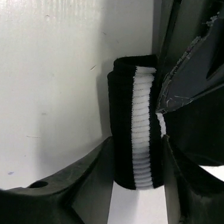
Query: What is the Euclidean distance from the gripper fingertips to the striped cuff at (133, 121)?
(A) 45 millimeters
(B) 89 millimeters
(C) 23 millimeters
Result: C
